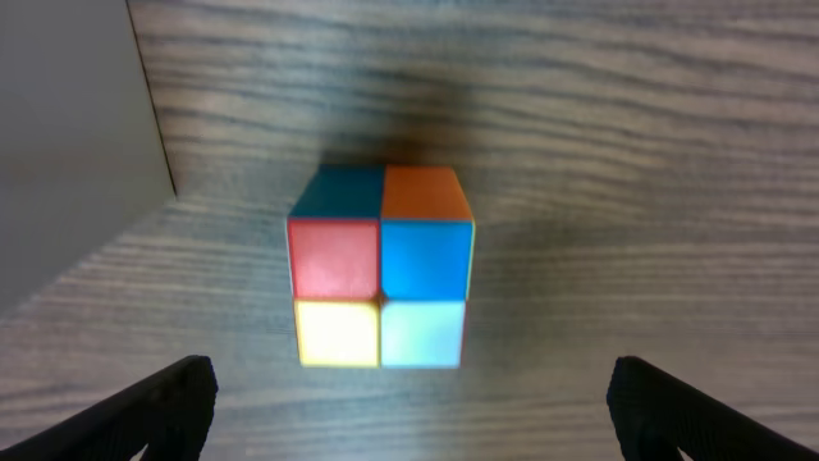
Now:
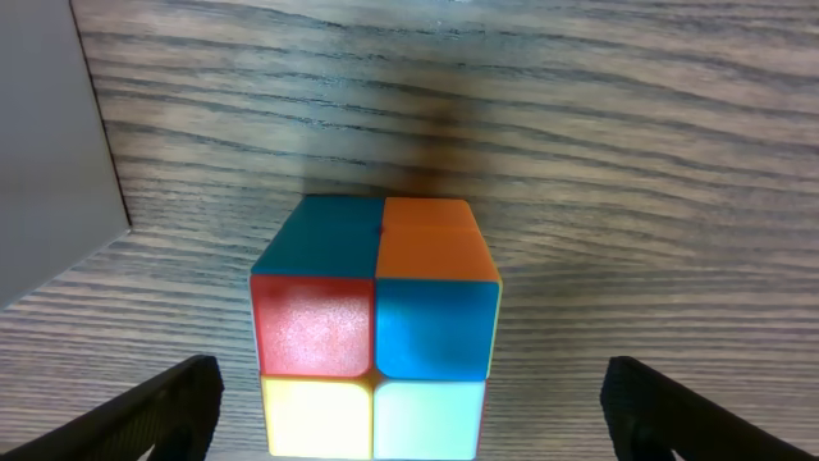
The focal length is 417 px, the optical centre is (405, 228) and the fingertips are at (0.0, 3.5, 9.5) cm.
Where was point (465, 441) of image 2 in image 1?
[450, 349]
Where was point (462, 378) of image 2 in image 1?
[446, 297]
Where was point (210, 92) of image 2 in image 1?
[242, 82]
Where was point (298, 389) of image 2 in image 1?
[323, 309]
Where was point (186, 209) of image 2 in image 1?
[221, 180]
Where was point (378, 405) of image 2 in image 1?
[383, 320]
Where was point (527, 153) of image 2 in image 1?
[502, 128]
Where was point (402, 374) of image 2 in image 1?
[401, 295]
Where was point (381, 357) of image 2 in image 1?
[385, 282]
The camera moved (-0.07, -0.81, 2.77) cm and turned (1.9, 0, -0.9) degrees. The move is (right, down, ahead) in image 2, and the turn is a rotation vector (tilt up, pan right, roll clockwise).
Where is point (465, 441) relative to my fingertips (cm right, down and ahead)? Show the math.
Same point in image 1: (450, 349)
Lens distortion: small
Corrected for the turn = (450, 349) rotated by (-1.9, 0, 0.9) degrees = (448, 365)
Parallax in y = 365 - 441 = -76 px
Pixels from centre = 365 - 228 = 137 px
Depth = (focal length * move down - pixels from centre * move ahead) / parallax = (417 * (-0.81) - 137 * 2.77) / (-76) = (-337.77 - 379.49) / (-76) = -717.26 / (-76) = 9.4 cm
Right of the camera = (x - centre x) * depth / focal length = (465 - 405) * 9.4 / 417 = 1.4 cm
Down from the camera = (y - centre y) * depth / focal length = (441 - 228) * 9.4 / 417 = 4.8 cm
From the fingertips = (right, down, depth) - fingertips = (1.4, 4.8, 9.4) - (0.0, 3.5, 9.5) = (1.4, 1.3, -0.1) cm
Would closing now pinch that exact spot? maybe
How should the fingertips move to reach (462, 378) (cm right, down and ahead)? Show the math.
Same point in image 1: (446, 297)
Lens distortion: small
Corrected for the turn = (446, 297) rotated by (-1.9, 0, 0.9) degrees = (445, 312)
Parallax in y = 312 - 378 = -66 px
Pixels from centre = 312 - 228 = 84 px
Depth = (focal length * move down - pixels from centre * move ahead) / parallax = (417 * (-0.81) - 84 * 2.77) / (-66) = (-337.77 - 232.68) / (-66) = -570.45 / (-66) = 8.6 cm
Right of the camera = (x - centre x) * depth / focal length = (462 - 405) * 8.6 / 417 = 1.2 cm
Down from the camera = (y - centre y) * depth / focal length = (378 - 228) * 8.6 / 417 = 3.1 cm
From the fingertips = (right, down, depth) - fingertips = (1.2, 3.1, 8.6) - (0.0, 3.5, 9.5) = (1.2, -0.4, -0.9) cm
Would closing now pinch that exact spot? yes
